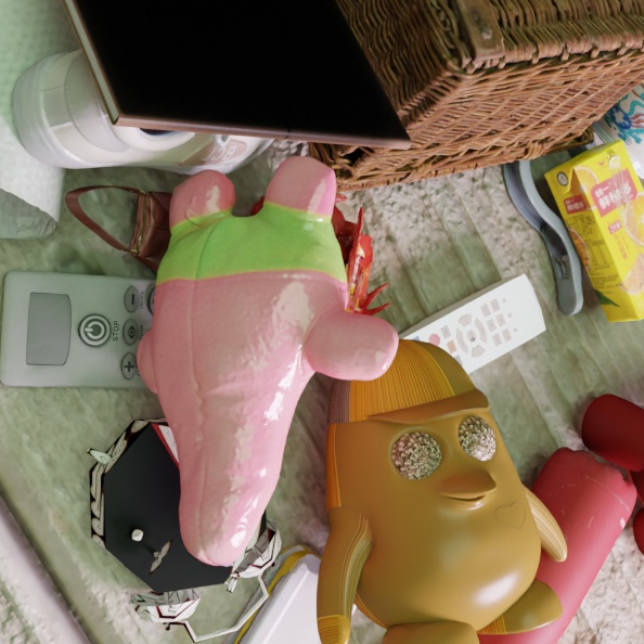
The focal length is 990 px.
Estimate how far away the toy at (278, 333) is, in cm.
58.8
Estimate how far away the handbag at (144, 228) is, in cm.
63.2
